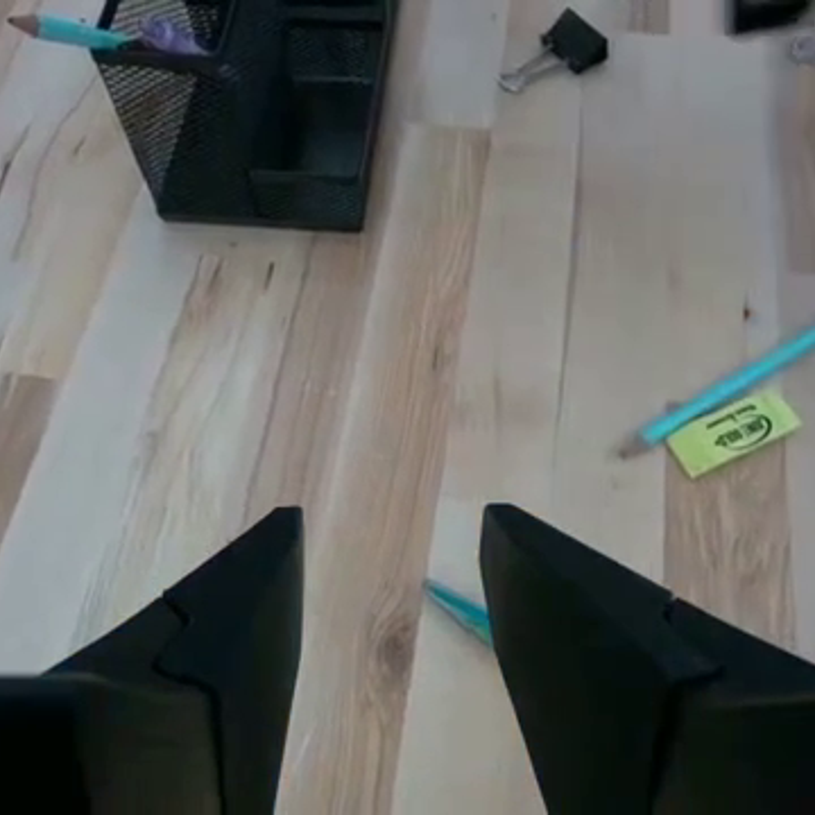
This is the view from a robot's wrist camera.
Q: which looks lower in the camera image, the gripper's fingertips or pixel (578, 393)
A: the gripper's fingertips
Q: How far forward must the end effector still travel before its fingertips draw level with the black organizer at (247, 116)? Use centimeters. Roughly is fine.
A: approximately 26cm
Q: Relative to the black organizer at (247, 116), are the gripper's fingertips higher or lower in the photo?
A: lower
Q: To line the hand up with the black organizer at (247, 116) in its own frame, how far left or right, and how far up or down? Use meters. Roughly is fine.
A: left by 0.05m, up by 0.07m
